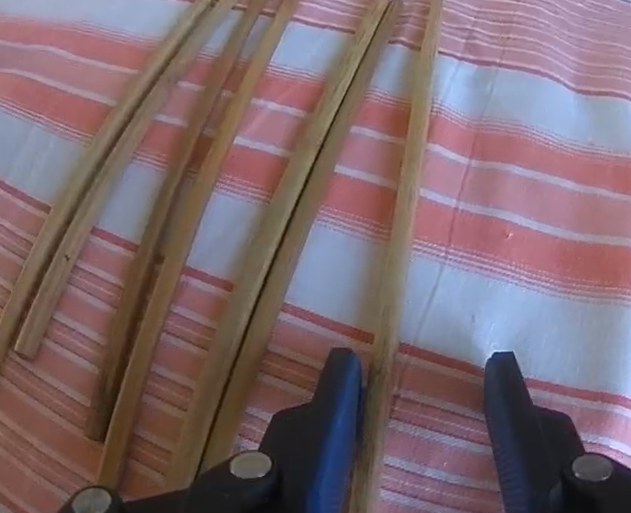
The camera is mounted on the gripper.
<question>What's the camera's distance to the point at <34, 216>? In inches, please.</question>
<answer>The camera is separated from the point at <34, 216> by 6.3 in.</answer>
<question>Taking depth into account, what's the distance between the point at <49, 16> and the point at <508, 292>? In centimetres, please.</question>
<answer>From the point at <49, 16> to the point at <508, 292> it is 23.5 cm.</answer>
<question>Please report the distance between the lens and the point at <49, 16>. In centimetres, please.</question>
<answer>Along the camera's viewing axis, the point at <49, 16> is 21.7 cm out.</answer>
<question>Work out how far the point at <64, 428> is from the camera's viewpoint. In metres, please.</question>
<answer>From the viewpoint of this photo, the point at <64, 428> is 0.126 m away.</answer>
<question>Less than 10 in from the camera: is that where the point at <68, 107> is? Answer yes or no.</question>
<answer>Yes.</answer>
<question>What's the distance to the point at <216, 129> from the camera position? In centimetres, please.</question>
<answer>The distance between the lens and the point at <216, 129> is 17.0 cm.</answer>
